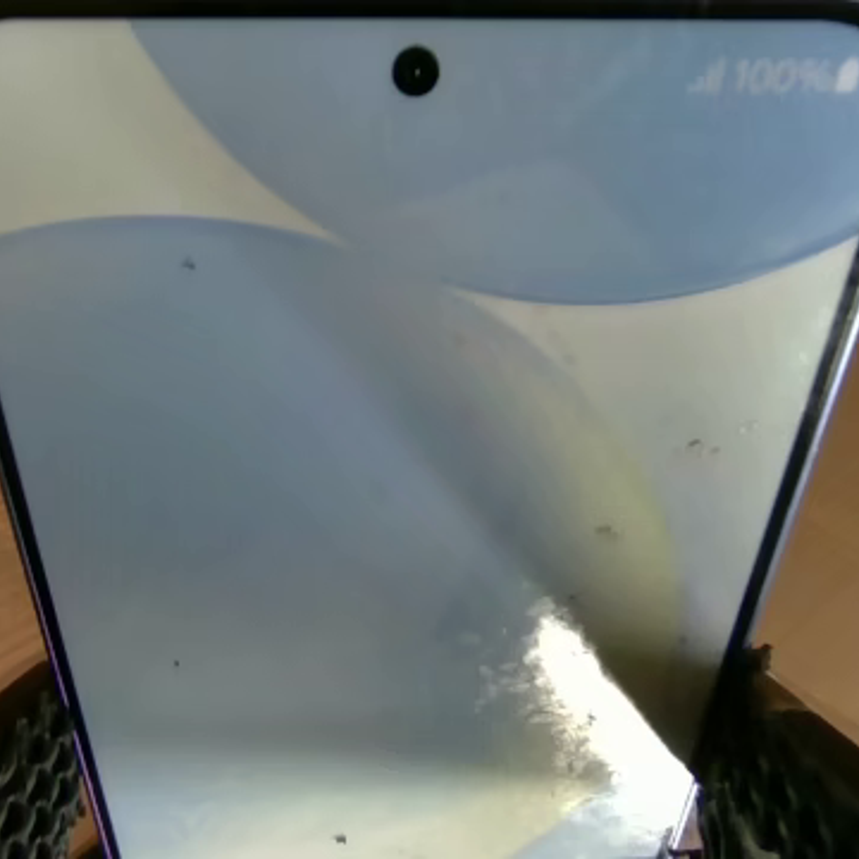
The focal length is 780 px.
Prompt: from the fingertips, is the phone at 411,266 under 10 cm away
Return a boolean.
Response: True

